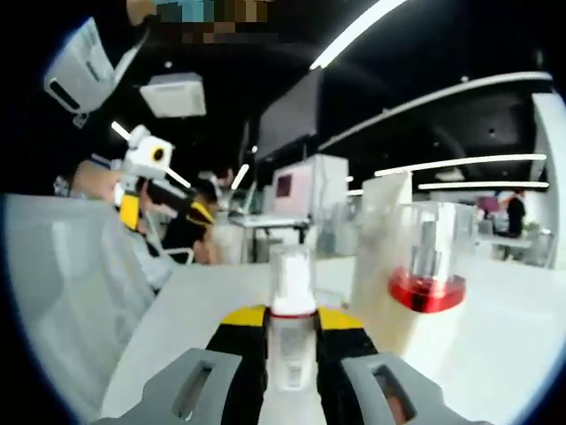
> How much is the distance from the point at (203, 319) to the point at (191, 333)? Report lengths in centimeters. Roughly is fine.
Just about 4 centimeters.
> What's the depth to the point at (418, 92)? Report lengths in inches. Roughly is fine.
Maybe 73 inches.
